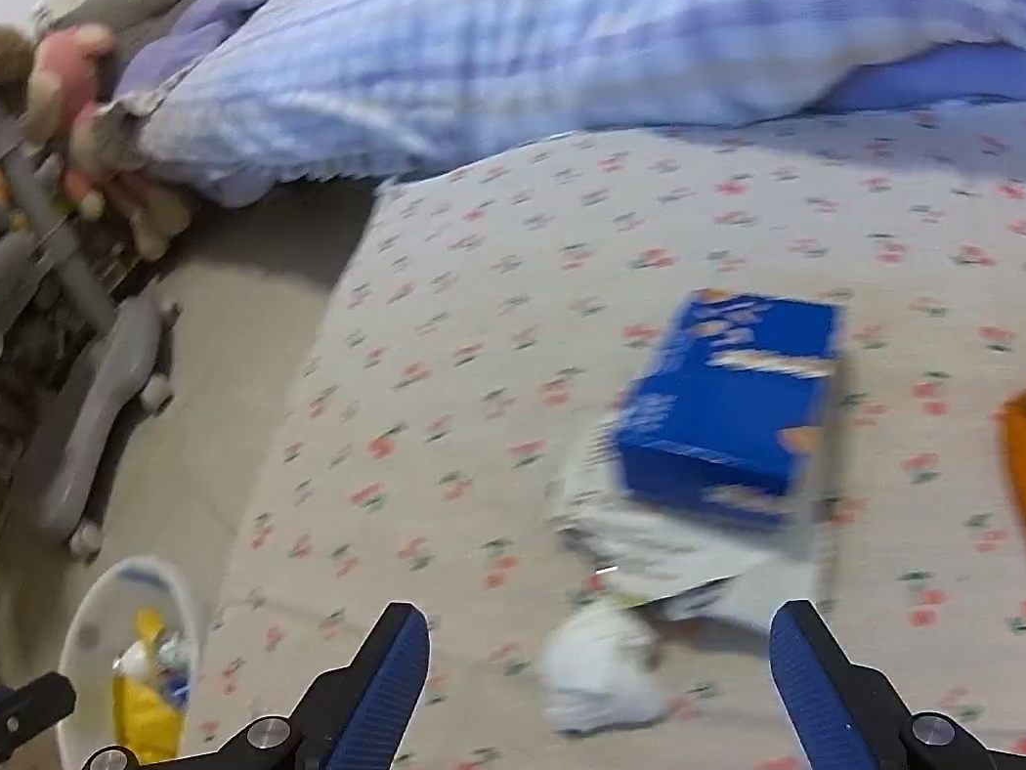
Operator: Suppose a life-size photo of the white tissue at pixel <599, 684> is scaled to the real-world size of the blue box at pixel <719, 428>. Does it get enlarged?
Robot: Yes.
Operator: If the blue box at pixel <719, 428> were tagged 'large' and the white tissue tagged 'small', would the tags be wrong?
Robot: No.
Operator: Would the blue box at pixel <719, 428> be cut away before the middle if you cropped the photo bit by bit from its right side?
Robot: Yes.
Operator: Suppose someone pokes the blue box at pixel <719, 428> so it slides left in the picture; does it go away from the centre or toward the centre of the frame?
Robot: Toward the centre.
